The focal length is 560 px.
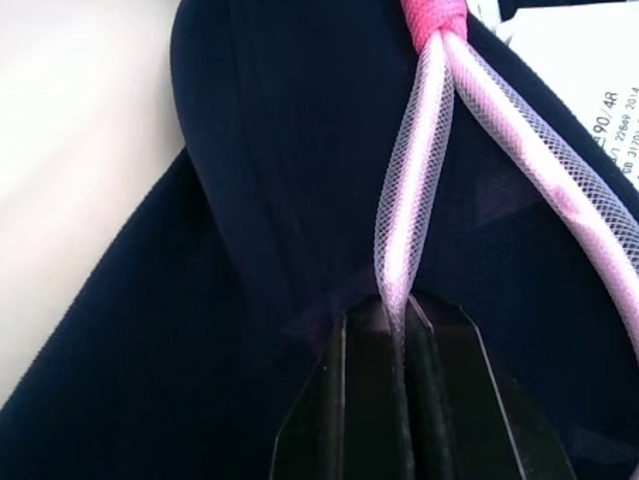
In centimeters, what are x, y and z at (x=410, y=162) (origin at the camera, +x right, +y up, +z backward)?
(1.6, 1.4, -9.9)

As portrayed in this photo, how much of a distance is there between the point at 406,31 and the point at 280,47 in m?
0.027

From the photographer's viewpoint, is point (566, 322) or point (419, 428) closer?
point (419, 428)

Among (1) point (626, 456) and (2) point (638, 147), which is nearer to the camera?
(1) point (626, 456)

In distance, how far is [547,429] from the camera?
6.1cm

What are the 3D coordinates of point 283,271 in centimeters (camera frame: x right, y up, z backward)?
(-0.6, -0.6, -10.2)

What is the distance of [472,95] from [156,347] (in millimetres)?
72

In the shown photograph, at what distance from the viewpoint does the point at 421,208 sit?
0.319ft

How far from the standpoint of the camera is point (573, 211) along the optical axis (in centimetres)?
9.1

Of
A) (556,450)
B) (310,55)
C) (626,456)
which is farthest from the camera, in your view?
(310,55)

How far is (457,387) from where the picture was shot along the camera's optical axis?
6.5cm

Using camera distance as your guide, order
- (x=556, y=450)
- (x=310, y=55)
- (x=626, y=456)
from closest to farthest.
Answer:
(x=556, y=450), (x=626, y=456), (x=310, y=55)

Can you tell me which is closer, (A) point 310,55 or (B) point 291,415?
(B) point 291,415

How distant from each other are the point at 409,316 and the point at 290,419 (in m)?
0.029

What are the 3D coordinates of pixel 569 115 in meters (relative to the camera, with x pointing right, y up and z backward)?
(0.045, 0.022, -0.098)

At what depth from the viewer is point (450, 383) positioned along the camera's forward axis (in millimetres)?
65

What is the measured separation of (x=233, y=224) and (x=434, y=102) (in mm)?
43

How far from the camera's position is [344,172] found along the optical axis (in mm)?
105

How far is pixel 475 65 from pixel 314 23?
37 mm

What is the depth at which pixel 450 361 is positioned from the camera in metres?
0.069

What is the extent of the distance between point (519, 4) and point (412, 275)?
103 mm

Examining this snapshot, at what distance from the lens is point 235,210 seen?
10.8 centimetres

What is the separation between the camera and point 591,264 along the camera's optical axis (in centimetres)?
9.3
